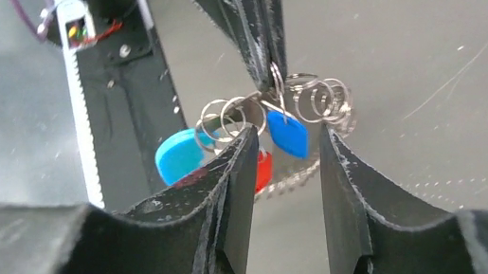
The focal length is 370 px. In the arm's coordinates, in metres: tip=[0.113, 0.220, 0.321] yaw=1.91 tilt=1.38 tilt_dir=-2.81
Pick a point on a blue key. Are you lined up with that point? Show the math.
Blue key: pixel (289, 136)
Spot straight below the gripper: (284, 232)
Error right in the image ≈ 0.001 m
Error up in the image ≈ 0.014 m
Image right, in the arm's axes = (cos(yaw), sin(yaw)) = (cos(1.91), sin(1.91)) = (-0.333, 0.943)
Image up, in the arm's axes = (-sin(yaw), cos(yaw)) = (-0.943, -0.333)
Move = error right × image right + error up × image up = 0.001 × (-0.333, 0.943) + 0.014 × (-0.943, -0.333) = (-0.014, -0.004) m
New position = tip + move = (0.113, 0.220) + (-0.014, -0.004) = (0.099, 0.216) m
Distance to move = √((-0.014)² + (-0.004)²) = 0.015 m
Lined up (within 0.02 m)? 0.015 < 0.02, so yes
